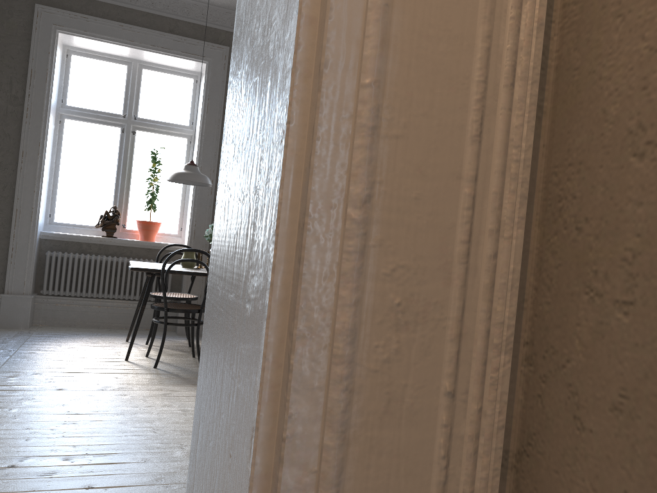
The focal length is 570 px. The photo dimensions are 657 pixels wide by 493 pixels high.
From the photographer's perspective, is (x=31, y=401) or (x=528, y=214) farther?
(x=31, y=401)

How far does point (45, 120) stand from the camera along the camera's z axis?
207 inches

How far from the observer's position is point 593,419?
0.46m

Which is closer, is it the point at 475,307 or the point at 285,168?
the point at 285,168

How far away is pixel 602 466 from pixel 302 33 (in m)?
0.41

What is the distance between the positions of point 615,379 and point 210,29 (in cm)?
606

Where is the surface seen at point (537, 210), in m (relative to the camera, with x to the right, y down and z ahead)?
(0.18, -0.03, 0.54)

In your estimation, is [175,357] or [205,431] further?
[175,357]

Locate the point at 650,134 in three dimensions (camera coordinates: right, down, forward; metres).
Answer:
(0.23, -0.08, 0.43)

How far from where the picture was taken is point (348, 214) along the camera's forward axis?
1.43 ft

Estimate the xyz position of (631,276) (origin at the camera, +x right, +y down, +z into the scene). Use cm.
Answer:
(21, 2, 43)

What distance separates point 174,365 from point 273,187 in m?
4.24

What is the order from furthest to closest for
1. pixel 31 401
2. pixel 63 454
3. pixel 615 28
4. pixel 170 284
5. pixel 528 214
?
pixel 170 284 → pixel 31 401 → pixel 63 454 → pixel 528 214 → pixel 615 28

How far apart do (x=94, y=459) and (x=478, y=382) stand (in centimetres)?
248

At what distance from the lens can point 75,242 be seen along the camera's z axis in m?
5.59

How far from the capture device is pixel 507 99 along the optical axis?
1.58 feet

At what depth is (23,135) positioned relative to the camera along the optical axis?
17.0 ft

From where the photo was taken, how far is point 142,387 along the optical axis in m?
3.67

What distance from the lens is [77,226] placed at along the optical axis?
5753 mm

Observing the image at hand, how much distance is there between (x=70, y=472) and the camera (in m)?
2.32

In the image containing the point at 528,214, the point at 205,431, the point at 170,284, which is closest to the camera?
the point at 528,214

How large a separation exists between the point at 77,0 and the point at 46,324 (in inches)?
122

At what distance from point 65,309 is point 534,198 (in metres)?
5.87
